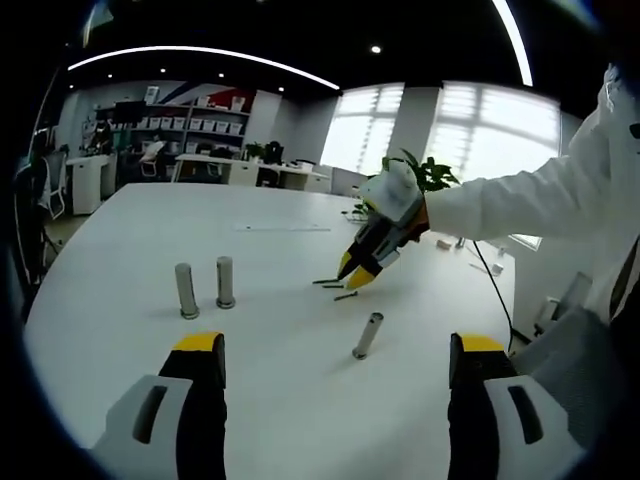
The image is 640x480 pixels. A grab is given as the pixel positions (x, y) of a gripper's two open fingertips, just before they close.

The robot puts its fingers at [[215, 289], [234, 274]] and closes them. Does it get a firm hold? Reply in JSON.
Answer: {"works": true}

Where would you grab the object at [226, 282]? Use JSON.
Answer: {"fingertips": [[208, 281], [240, 282]]}

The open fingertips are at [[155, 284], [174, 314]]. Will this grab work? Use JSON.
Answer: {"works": false, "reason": "misses"}

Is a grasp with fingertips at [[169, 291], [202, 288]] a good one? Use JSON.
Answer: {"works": true}

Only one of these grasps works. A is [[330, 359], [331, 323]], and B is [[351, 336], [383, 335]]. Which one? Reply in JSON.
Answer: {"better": "B", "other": "misses"}

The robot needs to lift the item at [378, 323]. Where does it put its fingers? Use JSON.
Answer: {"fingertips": [[353, 329], [382, 342]]}

